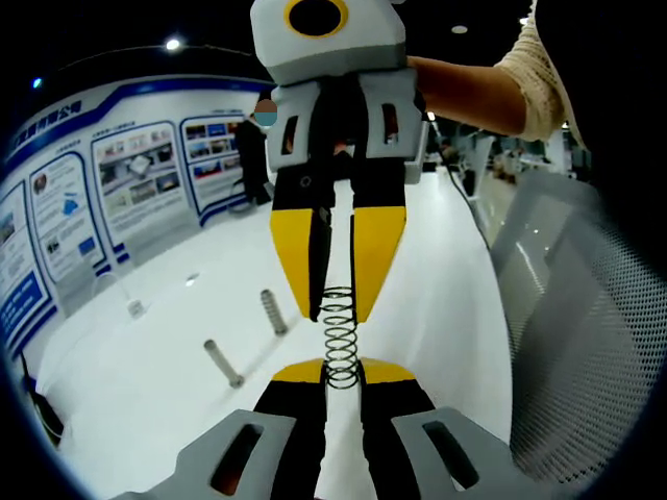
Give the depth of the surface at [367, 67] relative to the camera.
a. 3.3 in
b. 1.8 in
a
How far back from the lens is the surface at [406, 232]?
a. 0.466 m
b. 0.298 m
a
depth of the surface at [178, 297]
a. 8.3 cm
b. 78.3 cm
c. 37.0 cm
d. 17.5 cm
c
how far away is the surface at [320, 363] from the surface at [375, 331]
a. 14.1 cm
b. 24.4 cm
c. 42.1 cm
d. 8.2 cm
a
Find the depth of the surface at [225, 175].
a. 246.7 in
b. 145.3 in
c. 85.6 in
c
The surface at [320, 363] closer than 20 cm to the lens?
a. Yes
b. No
a
